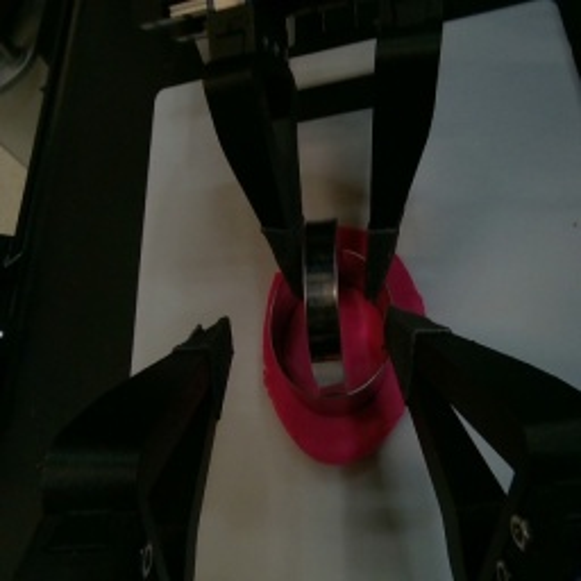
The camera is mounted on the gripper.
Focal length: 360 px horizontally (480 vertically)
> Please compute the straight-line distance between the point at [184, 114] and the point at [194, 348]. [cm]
20.8
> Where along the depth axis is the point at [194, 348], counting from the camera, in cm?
11.6
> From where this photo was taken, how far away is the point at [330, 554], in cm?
17.8
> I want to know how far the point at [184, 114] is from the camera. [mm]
279
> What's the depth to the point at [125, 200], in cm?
26.7
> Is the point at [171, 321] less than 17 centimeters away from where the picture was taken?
No
